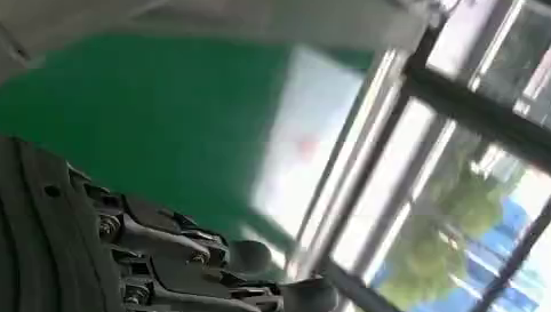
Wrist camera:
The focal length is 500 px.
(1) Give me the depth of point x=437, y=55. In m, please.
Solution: Its depth is about 2.55 metres.
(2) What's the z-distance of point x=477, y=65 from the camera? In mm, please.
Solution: 2444 millimetres from the camera.
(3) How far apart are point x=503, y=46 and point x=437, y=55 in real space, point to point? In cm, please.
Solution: Somewhere around 33 centimetres.
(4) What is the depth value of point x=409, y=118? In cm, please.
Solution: That's 264 centimetres.
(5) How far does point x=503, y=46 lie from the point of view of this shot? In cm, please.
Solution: Close to 237 centimetres.
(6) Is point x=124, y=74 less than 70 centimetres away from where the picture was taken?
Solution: Yes.
